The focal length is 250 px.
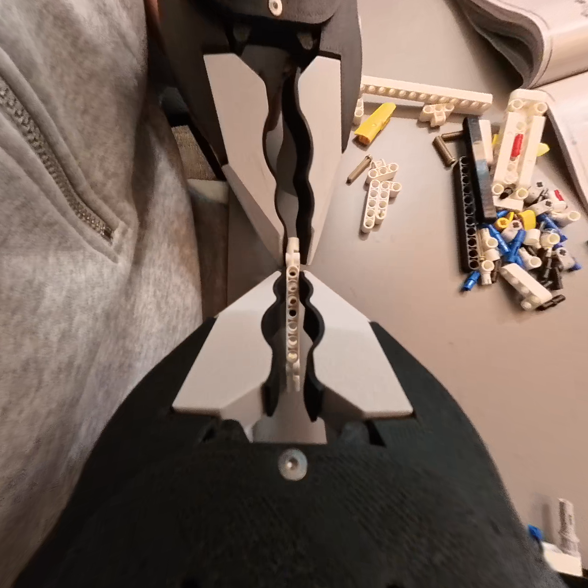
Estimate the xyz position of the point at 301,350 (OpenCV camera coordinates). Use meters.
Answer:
(0.005, 0.039, 0.169)

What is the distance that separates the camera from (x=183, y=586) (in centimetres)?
3.7

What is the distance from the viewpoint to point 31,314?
0.274 feet

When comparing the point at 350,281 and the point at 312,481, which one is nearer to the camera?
the point at 312,481

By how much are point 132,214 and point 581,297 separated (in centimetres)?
29.1

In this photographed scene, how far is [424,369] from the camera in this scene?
7.5 centimetres

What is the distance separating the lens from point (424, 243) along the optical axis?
0.180m

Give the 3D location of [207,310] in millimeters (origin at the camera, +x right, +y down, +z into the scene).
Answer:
(-63, 12, 180)

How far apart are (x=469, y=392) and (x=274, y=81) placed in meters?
0.218

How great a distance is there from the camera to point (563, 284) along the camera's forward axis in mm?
169

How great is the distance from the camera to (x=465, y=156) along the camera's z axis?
0.192 metres

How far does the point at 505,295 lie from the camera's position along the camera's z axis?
17.0 centimetres

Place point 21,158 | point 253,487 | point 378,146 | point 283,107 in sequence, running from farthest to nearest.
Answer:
1. point 378,146
2. point 283,107
3. point 21,158
4. point 253,487

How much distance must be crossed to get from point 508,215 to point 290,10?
7.10 inches

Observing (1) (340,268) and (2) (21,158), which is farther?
(1) (340,268)

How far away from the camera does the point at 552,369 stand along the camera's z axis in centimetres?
15.9

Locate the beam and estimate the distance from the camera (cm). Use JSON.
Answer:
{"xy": [292, 318], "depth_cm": 13.2}

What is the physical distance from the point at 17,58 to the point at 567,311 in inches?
11.64
